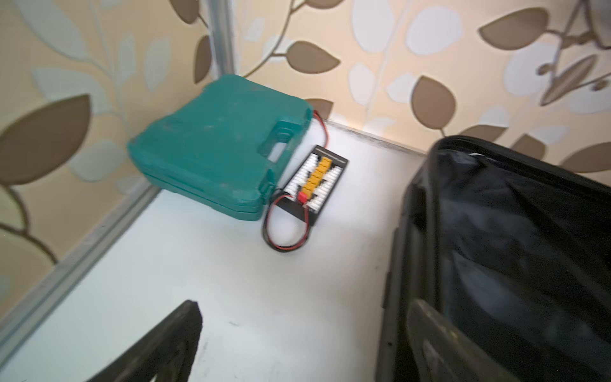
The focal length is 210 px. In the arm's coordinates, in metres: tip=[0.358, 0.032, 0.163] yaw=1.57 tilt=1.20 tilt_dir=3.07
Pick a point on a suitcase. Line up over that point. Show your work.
Suitcase: at (200, 153)
Going straight down, the gripper lands at: (277, 355)
Gap right in the image: about -0.119 m
Gap up in the image: about 0.192 m
Image right, in the arm's axes = (cos(yaw), sin(yaw)) = (cos(1.57), sin(1.57)) = (0.001, 1.000)
Image up, in the arm's axes = (-sin(yaw), cos(yaw)) = (-1.000, 0.001)
Move = gap right * image right + gap up * image up = -0.119 * (0.001, 1.000) + 0.192 * (-1.000, 0.001) = (-0.192, -0.119) m
Goal = tip + move = (0.358, 0.032) + (-0.192, -0.119) = (0.166, -0.087) m
Distance to move = sqrt((-0.192)^2 + (-0.119)^2) = 0.226 m
Lined up before moving (within 0.02 m)? 0.226 >= 0.02, so no
